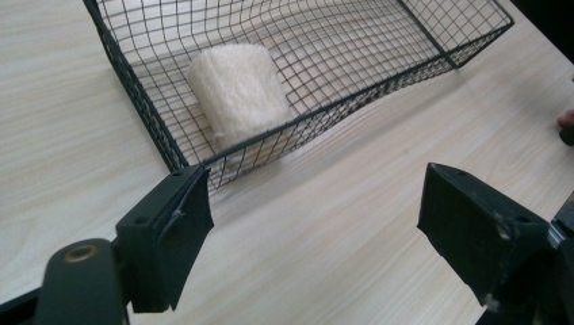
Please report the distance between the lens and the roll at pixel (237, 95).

7.8 inches.

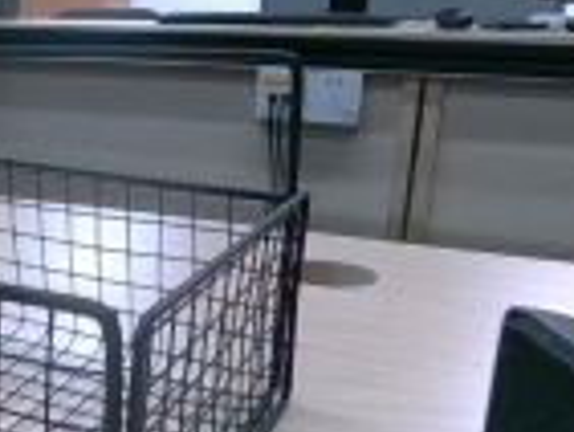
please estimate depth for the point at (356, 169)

42.0 inches.

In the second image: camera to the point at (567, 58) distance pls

38.2 inches.

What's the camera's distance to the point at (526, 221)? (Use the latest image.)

40.4 inches.

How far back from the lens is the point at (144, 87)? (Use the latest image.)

45.4 inches.

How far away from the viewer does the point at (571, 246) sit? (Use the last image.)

40.2 inches.

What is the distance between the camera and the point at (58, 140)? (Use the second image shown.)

47.3 inches.

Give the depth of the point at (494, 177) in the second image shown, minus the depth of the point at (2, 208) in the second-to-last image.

33.2 inches.

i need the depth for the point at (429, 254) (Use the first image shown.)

10.3 inches.

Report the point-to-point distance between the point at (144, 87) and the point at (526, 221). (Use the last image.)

18.9 inches.

